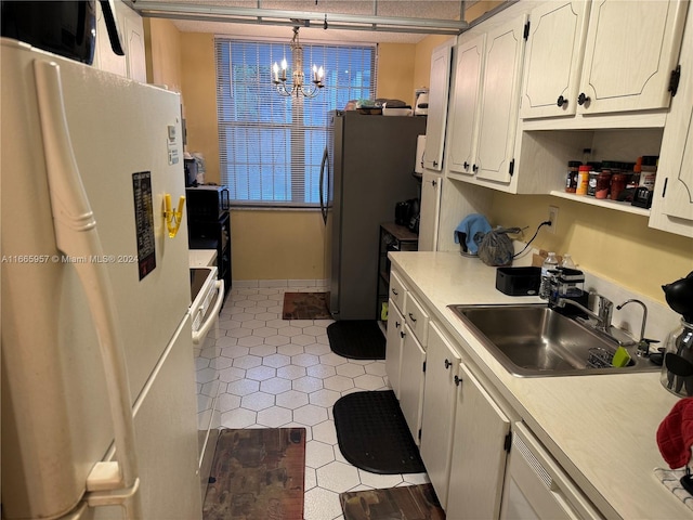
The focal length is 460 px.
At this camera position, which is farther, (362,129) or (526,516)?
(362,129)

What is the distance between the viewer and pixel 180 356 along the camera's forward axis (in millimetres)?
1238

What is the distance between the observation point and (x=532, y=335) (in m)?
1.89

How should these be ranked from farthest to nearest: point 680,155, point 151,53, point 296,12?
1. point 151,53
2. point 296,12
3. point 680,155

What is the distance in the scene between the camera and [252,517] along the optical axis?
1.92 m

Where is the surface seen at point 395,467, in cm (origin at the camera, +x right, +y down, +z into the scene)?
(24, 101, 222)

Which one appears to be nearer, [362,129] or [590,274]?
[590,274]

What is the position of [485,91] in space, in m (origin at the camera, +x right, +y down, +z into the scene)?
(0.67, -0.81, 2.20)

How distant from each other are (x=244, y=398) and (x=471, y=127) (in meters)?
2.03

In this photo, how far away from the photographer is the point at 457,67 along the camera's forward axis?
2553 mm

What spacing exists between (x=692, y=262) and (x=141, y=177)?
160 cm

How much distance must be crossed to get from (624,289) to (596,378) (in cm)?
54

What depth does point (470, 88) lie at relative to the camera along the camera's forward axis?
93.4 inches

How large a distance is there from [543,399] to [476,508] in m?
0.52

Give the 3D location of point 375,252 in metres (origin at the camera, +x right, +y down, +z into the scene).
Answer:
(0.24, -0.06, 3.88)

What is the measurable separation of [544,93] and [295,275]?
11.6 feet

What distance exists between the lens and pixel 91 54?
846 millimetres

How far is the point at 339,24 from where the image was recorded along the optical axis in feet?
9.64

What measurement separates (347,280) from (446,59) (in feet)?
6.34

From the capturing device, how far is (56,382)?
1.90 ft

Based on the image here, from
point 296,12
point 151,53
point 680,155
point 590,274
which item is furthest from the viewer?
point 151,53

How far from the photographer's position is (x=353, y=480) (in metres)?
2.14

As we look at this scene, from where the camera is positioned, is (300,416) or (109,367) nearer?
(109,367)
